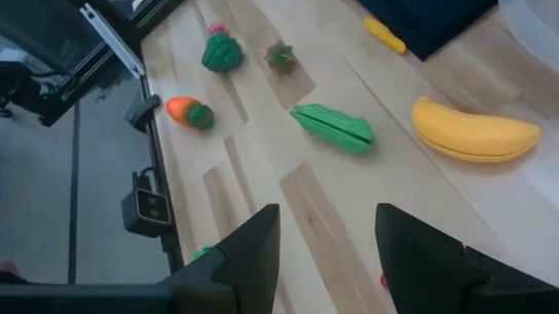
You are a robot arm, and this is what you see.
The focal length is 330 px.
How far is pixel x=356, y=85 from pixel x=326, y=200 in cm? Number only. 12.8
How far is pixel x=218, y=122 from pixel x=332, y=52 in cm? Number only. 17.2
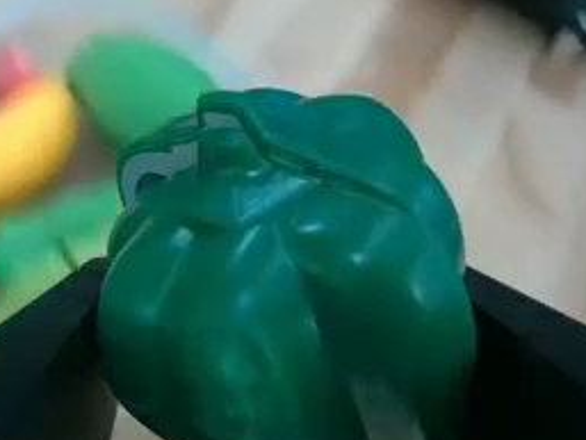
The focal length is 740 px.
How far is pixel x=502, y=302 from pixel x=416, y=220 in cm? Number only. 1.5
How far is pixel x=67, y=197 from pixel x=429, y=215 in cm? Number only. 20.5
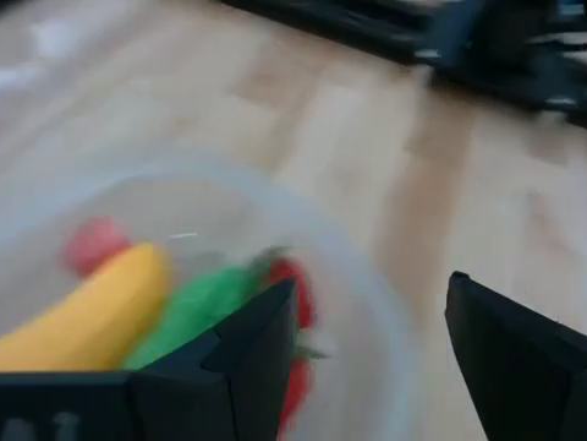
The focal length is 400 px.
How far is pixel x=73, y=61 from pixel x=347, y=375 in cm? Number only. 28.6
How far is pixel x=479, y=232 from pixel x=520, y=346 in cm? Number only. 18.4
